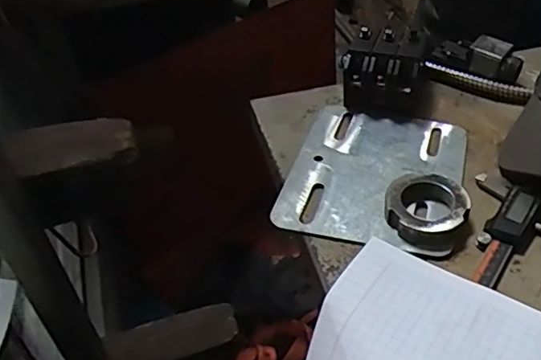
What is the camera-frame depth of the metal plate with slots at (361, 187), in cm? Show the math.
Edge pixels: (294, 161), (466, 192)
Real size across the line of sight ≈ 15.8 cm
Size in pixels = √((466 − 294)² + (192 − 161)²) = 175 px
Focal length ≈ 550 px
Depth = focal length × real size ÷ size in pixels = 550 × 15.8 ÷ 175 = 49.7 cm
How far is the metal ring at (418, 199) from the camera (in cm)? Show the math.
Edge pixels: (384, 209), (470, 209)
Real size across the line of sight ≈ 7.0 cm
Size in pixels = 470 − 384 = 86 px
Depth = focal length × real size ÷ size in pixels = 550 × 7.0 ÷ 86 = 44.8 cm
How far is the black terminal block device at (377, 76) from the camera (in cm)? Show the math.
Edge pixels: (384, 26), (384, 114)
Real size across the line of sight ≈ 9.1 cm
Size in pixels = 114 − 26 = 88 px
Depth = focal length × real size ÷ size in pixels = 550 × 9.1 ÷ 88 = 56.9 cm
